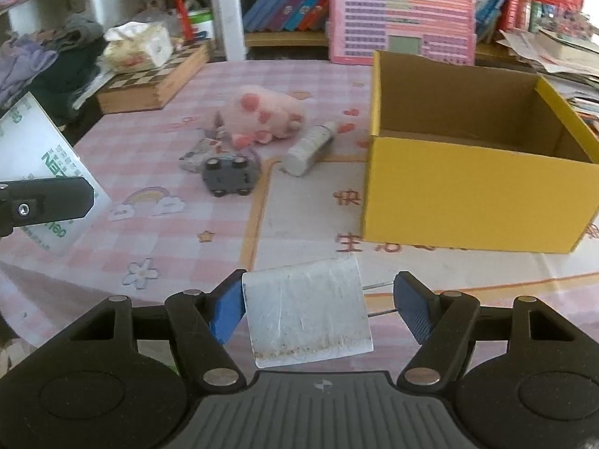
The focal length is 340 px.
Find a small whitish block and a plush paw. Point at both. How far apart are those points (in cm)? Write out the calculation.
Small whitish block: at (307, 312), depth ≈ 12.0 cm
Plush paw: at (264, 114), depth ≈ 41.5 cm
Gap in the image plane ≈ 15.9 cm
Depth gap = 41.5 - 12.0 = 29.5 cm
Distance = sqrt(gap in the image plane^2 + depth gap^2) = sqrt(15.9^2 + 29.5^2) = 33.5 cm
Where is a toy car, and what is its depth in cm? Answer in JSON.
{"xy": [229, 175], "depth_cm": 36.3}
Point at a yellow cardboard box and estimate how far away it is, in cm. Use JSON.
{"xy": [484, 198], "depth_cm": 26.8}
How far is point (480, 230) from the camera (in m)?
0.294
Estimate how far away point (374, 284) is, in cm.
28.9
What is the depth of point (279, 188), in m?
0.388
